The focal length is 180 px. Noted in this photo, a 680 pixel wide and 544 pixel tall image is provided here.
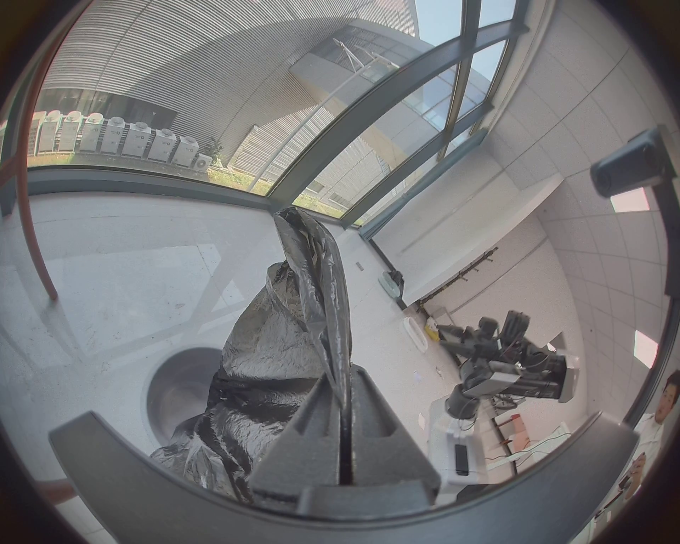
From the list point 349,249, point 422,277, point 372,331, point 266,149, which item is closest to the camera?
point 266,149

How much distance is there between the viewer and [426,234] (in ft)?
9.488

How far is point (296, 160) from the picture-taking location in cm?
108.3

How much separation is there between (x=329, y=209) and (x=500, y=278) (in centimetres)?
307.0

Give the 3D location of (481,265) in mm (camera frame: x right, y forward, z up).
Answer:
(2447, 2686, 132)

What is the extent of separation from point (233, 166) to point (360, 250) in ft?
6.145

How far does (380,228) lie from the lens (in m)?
3.036

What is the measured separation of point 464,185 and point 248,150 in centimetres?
319.2

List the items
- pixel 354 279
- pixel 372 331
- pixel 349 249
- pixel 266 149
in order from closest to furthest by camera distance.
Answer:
pixel 266 149 < pixel 372 331 < pixel 354 279 < pixel 349 249

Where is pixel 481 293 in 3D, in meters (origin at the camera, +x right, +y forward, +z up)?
(2.498, 2.733, -0.369)

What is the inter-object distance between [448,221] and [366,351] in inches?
105.13

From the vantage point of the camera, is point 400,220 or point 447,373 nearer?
point 447,373

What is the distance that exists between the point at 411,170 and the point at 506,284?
254.3 centimetres

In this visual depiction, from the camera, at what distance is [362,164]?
1.640 meters

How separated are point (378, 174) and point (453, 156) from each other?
1562 millimetres

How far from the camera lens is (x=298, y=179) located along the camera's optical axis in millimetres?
1108

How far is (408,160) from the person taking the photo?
6.587 feet

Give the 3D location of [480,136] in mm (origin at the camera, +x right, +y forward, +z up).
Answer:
(2288, 2090, 2211)

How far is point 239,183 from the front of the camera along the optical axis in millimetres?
955

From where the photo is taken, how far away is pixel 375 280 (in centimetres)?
218.6

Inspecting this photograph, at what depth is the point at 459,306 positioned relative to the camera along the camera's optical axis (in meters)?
2.915

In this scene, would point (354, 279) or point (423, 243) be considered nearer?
point (354, 279)

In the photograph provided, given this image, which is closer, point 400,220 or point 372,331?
point 372,331
